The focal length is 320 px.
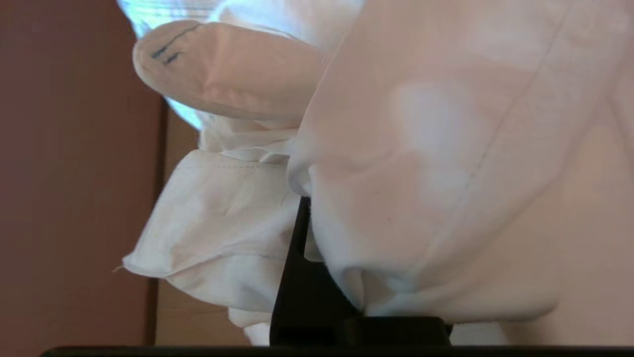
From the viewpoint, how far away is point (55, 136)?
96.0 cm

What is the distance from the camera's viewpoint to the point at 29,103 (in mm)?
913

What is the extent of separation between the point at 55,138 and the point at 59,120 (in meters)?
0.064

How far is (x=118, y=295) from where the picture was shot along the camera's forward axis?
101.9 centimetres

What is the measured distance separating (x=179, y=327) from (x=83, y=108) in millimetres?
803

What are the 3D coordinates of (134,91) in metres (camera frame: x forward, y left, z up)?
(1.293, 0.746, 0.359)

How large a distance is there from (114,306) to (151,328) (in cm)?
16.5

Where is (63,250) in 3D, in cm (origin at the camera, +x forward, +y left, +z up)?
(90.2, 72.5, -19.9)

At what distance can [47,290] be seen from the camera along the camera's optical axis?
0.842 meters

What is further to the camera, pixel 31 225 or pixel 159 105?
pixel 159 105

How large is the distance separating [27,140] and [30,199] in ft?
0.552

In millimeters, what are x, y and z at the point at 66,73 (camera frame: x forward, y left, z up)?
(1039, 825, 350)

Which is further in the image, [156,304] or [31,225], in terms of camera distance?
[156,304]

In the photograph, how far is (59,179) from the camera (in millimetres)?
939

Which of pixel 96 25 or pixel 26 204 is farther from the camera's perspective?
pixel 96 25

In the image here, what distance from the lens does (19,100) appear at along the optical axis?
891 mm

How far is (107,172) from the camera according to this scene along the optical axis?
1.089 metres

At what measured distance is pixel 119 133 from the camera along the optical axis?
117.6 cm

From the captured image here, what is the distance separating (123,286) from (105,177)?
370mm

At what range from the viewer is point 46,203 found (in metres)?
0.891

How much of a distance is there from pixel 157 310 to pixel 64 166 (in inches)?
22.29
